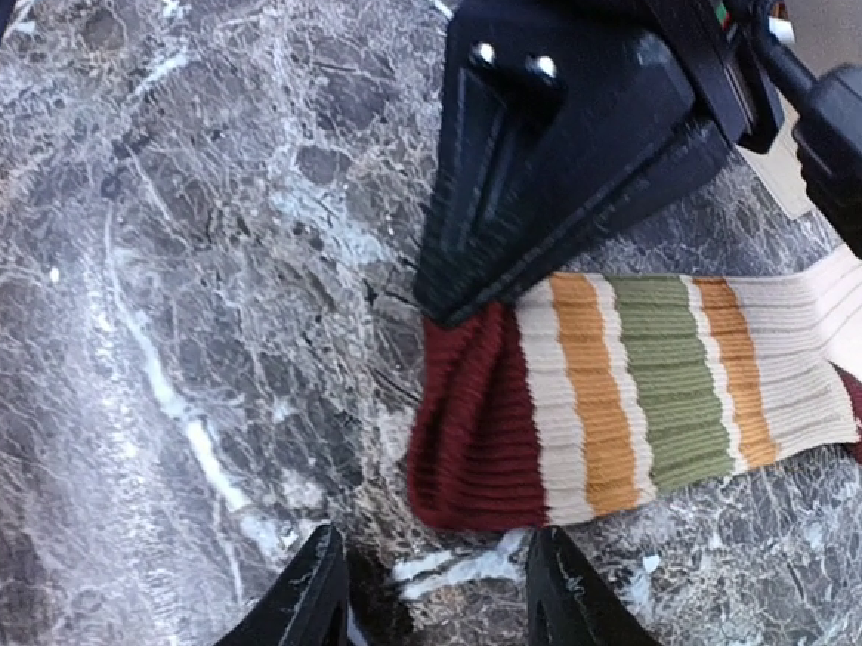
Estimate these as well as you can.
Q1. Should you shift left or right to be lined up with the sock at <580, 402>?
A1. right

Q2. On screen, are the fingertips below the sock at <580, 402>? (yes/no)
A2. Yes.

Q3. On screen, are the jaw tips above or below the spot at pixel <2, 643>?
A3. Above.

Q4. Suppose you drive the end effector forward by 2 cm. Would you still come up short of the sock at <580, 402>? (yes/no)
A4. Yes.

